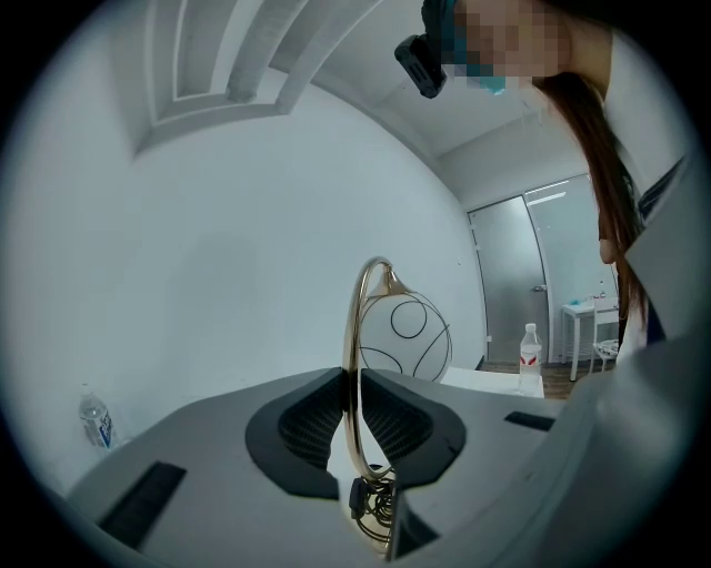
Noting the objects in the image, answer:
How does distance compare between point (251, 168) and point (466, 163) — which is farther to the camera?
point (466, 163)

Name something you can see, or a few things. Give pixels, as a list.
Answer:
- globe (408, 334)
- stem (353, 365)

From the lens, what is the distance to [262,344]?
1.401 feet

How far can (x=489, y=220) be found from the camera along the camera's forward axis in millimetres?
1980

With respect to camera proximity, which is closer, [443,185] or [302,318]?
[302,318]

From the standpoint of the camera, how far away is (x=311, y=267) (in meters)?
0.56

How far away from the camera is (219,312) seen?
14.43 inches

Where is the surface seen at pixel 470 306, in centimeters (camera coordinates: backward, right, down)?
(-166.8, 129.7, 25.0)

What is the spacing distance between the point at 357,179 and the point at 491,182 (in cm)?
239.0

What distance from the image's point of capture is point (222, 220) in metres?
0.39

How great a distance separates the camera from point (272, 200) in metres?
0.49

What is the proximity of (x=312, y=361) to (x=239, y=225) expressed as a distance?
479 millimetres

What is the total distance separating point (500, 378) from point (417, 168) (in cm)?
165.3

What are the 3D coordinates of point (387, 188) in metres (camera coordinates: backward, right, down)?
(-0.915, 0.190, -0.581)

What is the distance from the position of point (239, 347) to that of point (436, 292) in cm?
115.0

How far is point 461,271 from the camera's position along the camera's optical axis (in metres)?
1.58

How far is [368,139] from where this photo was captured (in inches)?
35.19

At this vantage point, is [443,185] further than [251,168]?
Yes
